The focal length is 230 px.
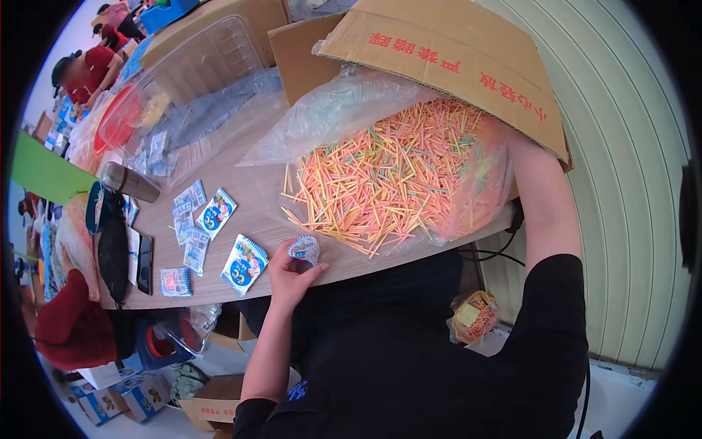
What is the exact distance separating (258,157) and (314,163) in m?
0.118

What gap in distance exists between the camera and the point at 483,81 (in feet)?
0.750

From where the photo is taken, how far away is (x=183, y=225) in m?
0.432

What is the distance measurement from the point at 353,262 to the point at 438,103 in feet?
1.304

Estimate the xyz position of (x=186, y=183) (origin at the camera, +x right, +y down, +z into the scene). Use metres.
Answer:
(-0.416, -0.083, 0.446)

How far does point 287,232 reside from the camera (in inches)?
17.17

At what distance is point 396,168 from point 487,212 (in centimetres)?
23.0

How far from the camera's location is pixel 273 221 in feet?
1.422

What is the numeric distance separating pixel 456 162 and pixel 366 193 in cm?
21.2

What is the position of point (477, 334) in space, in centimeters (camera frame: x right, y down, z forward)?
(60.8, 57.5, 87.6)

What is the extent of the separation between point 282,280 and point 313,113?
281 mm

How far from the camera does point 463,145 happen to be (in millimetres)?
441

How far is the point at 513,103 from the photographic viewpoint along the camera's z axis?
0.738 ft

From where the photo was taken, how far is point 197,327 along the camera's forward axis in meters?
0.719

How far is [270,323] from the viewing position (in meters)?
0.359

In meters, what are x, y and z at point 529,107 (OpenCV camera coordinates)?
(0.261, -0.162, 0.226)

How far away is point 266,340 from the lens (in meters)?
0.352

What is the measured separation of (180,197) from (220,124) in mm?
213
